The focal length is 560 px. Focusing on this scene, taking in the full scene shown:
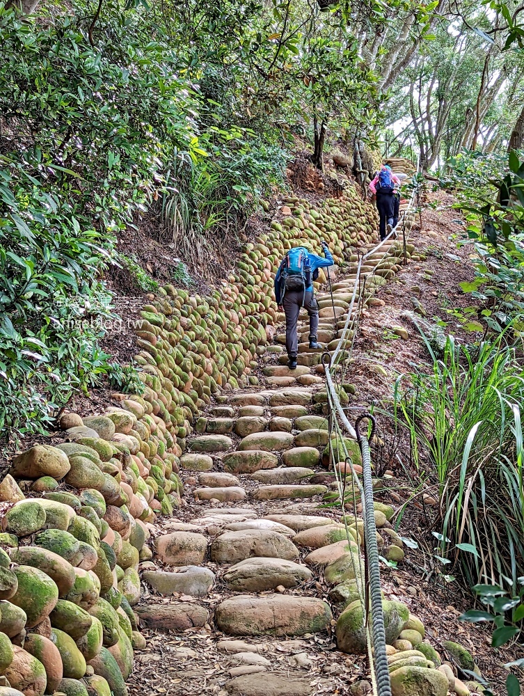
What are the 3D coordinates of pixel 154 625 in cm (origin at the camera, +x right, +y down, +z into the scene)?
(-60, 154, 312)

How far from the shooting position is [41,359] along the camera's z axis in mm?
2768

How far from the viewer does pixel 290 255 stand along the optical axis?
7012 mm

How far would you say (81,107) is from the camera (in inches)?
138

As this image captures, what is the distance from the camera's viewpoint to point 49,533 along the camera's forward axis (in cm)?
253

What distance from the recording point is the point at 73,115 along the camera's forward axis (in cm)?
336

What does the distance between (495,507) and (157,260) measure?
4373 millimetres

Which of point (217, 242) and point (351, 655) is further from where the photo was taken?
point (217, 242)

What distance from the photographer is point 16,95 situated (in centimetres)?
341

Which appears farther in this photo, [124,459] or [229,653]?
[124,459]

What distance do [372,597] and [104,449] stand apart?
239cm

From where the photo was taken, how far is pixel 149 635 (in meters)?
3.06

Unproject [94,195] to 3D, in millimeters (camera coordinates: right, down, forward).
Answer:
(-1156, -1053, 3896)

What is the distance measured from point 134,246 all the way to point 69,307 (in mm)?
3117

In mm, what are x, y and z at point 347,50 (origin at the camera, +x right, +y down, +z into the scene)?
(833, -2895, 5477)

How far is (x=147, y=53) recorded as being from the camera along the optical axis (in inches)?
165

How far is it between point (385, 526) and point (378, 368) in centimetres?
256

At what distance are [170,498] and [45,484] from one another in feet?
5.97

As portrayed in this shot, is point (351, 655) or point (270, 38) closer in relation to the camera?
point (351, 655)

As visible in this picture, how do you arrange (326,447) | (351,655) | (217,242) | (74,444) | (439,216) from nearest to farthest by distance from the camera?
(351,655)
(74,444)
(326,447)
(217,242)
(439,216)

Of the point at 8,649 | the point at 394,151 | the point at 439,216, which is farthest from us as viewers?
the point at 394,151

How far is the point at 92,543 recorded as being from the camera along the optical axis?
9.16 feet

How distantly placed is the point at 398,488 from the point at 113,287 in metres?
3.30
